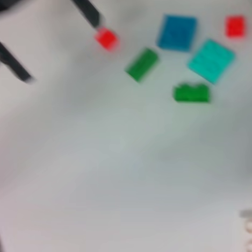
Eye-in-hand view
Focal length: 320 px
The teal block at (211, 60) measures 1.2 inches across.
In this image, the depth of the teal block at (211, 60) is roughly 11.4 inches.
